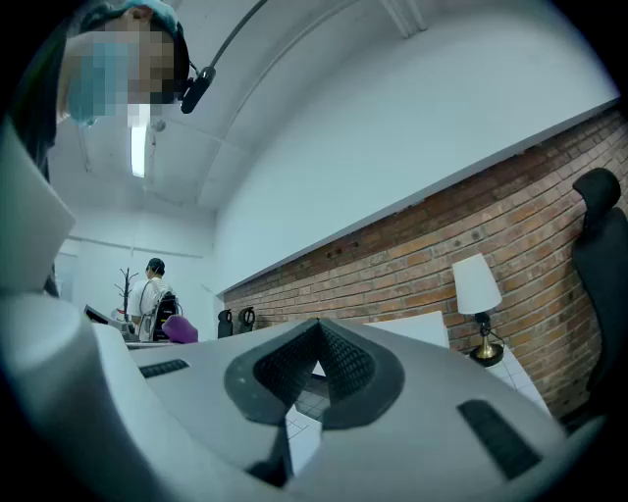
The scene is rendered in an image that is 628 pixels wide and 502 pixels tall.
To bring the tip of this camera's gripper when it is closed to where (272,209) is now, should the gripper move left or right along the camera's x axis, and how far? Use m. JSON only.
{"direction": "left", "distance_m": 0.361}

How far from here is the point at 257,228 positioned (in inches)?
51.49

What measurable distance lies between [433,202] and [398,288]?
0.423 metres

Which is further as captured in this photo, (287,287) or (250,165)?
(250,165)

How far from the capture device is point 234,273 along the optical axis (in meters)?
1.615

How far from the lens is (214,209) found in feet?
8.631

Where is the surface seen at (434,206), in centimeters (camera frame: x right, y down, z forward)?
(52.2, -17.8, 54.8)

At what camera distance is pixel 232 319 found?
1895mm

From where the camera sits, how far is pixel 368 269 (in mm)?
730

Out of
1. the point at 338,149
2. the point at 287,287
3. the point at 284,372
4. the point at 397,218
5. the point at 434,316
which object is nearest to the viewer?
the point at 284,372

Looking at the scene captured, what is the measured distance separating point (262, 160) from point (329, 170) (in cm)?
113.1

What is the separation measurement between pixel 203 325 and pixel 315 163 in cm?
284.8

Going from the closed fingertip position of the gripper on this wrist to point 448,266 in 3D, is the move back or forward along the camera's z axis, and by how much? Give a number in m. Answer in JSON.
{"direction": "forward", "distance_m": 0.381}

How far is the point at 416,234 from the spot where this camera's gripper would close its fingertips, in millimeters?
674

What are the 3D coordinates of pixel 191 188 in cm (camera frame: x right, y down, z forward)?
(-217.1, -100.0, 202.4)

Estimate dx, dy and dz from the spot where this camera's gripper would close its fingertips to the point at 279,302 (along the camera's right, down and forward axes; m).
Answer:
(-0.313, 0.424, 1.082)

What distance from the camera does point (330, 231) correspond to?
0.747 m

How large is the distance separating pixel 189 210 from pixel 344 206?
321.9 cm

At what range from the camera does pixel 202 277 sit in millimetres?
2225

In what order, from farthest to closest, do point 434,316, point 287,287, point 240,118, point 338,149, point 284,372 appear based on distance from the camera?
point 240,118
point 287,287
point 338,149
point 434,316
point 284,372

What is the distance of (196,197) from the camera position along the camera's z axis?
88.09 inches

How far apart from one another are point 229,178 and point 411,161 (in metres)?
2.486

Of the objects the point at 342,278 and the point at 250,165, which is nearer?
the point at 342,278

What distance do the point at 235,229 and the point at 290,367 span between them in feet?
6.577

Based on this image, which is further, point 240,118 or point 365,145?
point 240,118

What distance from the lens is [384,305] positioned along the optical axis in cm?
64.8

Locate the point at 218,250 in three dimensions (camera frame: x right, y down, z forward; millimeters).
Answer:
(-1709, 74, 2292)
